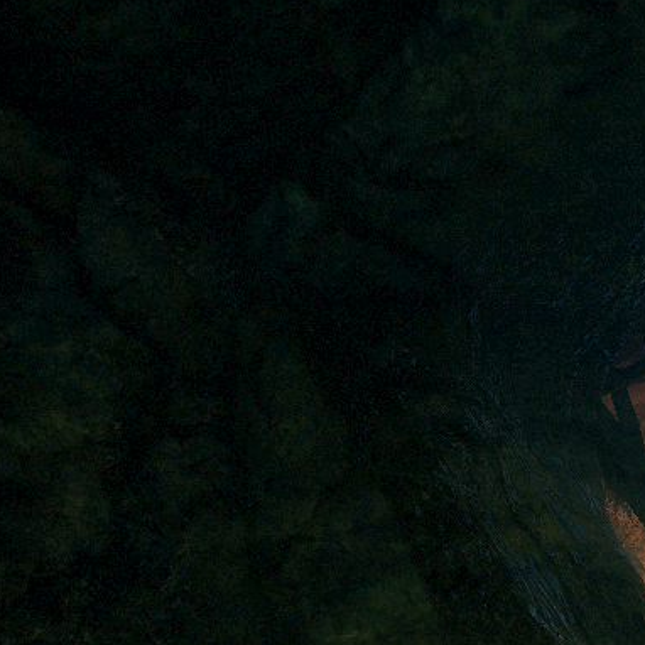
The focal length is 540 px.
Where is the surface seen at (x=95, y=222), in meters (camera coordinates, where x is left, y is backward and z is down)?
(1.27, -3.30, -0.58)

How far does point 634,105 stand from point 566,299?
2241mm

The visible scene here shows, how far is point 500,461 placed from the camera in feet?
14.0

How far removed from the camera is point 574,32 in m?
3.32

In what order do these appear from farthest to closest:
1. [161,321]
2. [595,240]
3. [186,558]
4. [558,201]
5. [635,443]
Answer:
1. [635,443]
2. [595,240]
3. [558,201]
4. [161,321]
5. [186,558]

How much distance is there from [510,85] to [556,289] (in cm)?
256

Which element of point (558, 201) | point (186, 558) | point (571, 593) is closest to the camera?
point (186, 558)

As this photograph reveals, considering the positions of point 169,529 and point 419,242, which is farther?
point 419,242

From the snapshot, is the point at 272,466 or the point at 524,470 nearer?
the point at 272,466

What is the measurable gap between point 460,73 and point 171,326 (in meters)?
2.55

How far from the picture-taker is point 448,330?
456 centimetres

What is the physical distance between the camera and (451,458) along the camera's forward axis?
12.3ft

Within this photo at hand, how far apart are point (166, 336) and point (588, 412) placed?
5.15 meters

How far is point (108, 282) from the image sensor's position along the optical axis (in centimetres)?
338

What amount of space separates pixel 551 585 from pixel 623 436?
11.5ft

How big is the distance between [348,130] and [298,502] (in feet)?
8.37

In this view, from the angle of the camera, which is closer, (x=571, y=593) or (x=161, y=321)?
(x=161, y=321)

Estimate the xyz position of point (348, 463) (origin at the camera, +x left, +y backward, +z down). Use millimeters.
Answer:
(-184, -3341, 856)

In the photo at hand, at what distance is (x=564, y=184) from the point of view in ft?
13.9

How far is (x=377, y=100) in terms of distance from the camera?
3.77m

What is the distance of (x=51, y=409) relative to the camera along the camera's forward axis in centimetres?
311

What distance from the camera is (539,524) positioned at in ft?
13.8

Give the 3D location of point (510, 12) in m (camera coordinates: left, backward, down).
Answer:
(-1.24, -3.34, -2.03)
